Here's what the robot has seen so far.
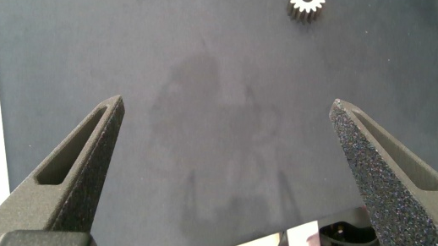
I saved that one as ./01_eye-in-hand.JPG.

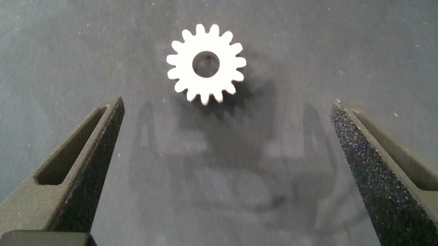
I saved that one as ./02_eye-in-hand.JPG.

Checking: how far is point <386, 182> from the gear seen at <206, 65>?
approx. 10.4 cm

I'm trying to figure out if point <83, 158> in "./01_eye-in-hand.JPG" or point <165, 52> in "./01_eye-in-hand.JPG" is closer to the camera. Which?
point <83, 158> in "./01_eye-in-hand.JPG"

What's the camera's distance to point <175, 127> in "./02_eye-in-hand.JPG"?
approx. 17.4 cm

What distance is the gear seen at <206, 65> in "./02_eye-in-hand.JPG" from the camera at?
approx. 15.7 cm

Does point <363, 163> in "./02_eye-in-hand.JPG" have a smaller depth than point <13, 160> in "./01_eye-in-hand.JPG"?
yes

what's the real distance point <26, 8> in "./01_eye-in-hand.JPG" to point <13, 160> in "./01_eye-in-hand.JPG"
approx. 22.5 cm

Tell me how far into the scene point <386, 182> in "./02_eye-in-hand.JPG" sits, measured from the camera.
approx. 8.9 cm

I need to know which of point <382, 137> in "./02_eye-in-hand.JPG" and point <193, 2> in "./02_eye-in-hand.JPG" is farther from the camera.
point <193, 2> in "./02_eye-in-hand.JPG"

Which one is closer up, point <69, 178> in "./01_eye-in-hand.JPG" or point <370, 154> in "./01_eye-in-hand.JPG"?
point <69, 178> in "./01_eye-in-hand.JPG"

